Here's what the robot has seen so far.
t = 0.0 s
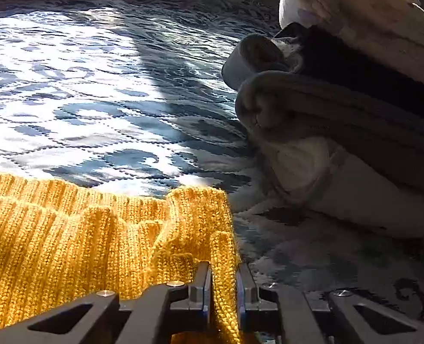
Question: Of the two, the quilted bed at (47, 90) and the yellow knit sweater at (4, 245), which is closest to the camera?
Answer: Closer: the yellow knit sweater

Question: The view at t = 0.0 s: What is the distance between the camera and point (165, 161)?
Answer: Point (165, 161) sits about 257 millimeters away.

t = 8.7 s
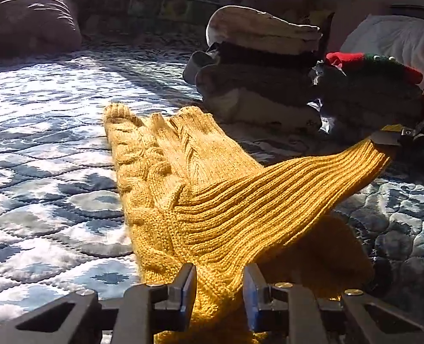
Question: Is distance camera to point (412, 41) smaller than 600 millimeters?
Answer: No.

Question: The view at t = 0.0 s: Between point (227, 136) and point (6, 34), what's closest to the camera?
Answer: point (227, 136)

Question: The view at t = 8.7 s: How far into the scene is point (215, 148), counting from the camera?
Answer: It's about 366 millimeters away.

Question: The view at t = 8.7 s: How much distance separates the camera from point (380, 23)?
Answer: 1059 millimeters from the camera.

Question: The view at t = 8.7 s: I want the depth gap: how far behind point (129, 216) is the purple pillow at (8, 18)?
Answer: Looks like 687 millimeters.

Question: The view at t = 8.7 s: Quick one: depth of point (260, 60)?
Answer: Around 600 millimeters.

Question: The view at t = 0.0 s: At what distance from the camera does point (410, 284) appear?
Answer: 223 millimeters from the camera.

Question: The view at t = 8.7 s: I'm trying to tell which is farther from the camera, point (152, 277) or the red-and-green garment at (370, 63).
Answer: The farther one is the red-and-green garment at (370, 63).

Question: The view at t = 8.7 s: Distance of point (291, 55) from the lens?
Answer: Somewhere near 614 millimeters.

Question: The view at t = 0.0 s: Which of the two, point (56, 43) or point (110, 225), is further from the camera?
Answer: That's point (56, 43).

